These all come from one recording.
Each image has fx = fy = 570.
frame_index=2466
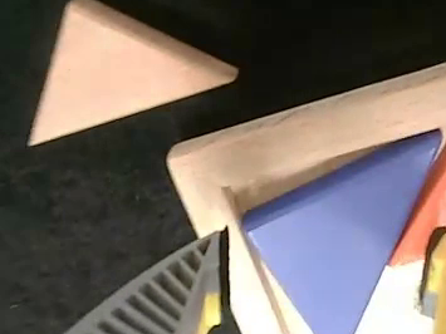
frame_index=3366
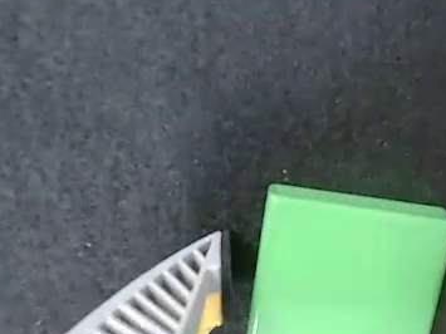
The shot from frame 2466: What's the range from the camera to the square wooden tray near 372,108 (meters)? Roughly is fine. About 0.11 m
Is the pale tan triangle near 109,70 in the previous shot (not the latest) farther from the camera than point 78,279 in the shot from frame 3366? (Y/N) N
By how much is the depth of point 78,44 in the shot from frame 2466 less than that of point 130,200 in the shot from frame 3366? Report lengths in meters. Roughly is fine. 0.02 m
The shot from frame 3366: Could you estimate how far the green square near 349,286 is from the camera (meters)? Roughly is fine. About 0.12 m
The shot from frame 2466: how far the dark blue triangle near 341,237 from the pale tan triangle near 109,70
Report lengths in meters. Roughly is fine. About 0.06 m
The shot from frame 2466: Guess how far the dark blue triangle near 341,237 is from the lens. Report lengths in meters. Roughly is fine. About 0.13 m
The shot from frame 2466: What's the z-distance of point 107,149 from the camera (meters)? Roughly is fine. About 0.13 m
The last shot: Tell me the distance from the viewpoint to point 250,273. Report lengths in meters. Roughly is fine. About 0.13 m
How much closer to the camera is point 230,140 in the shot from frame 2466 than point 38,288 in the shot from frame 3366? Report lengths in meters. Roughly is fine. 0.02 m
